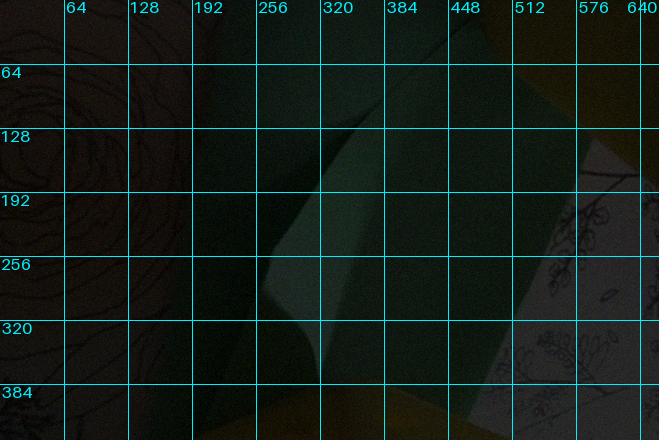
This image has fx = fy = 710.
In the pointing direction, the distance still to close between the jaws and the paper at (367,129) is 13 mm.
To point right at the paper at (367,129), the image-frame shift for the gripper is up.
